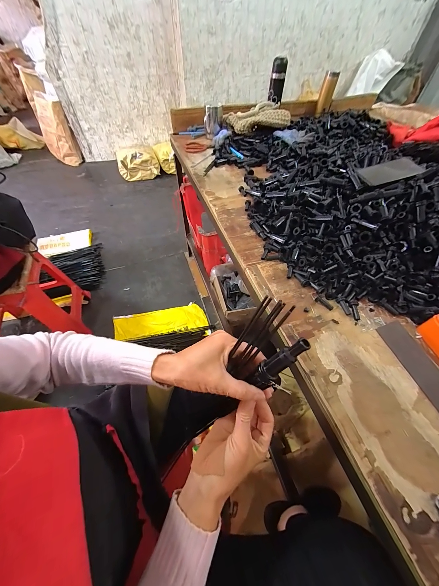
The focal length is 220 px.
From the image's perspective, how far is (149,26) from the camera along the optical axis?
5.720 ft

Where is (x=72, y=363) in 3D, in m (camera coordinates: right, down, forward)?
(-0.218, 0.105, 0.322)

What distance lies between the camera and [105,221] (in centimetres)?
172.7

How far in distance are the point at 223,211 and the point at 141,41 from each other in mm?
2353

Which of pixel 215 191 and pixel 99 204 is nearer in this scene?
pixel 215 191

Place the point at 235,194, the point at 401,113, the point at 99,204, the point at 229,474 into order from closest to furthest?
1. the point at 229,474
2. the point at 235,194
3. the point at 401,113
4. the point at 99,204

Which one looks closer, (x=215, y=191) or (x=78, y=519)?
(x=78, y=519)

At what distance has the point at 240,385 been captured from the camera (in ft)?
0.84

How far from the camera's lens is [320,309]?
1.450ft

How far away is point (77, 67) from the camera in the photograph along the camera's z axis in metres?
1.77

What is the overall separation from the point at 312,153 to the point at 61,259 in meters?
1.53

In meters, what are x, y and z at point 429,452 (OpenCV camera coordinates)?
(0.292, 0.222, 0.302)

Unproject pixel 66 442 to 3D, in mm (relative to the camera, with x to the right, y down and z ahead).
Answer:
(-153, 149, 216)

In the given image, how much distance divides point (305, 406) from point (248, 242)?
0.82 metres

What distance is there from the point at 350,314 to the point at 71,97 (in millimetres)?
2682

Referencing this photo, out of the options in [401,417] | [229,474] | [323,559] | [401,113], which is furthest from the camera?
[401,113]

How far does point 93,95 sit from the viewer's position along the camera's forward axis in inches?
76.60

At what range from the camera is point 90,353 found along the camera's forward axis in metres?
0.32

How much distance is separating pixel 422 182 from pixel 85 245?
1.81 metres

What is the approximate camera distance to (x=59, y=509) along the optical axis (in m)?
0.18

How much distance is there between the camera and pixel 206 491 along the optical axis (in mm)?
242

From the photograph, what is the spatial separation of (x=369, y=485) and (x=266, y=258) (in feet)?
1.38

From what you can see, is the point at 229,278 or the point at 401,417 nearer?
the point at 401,417
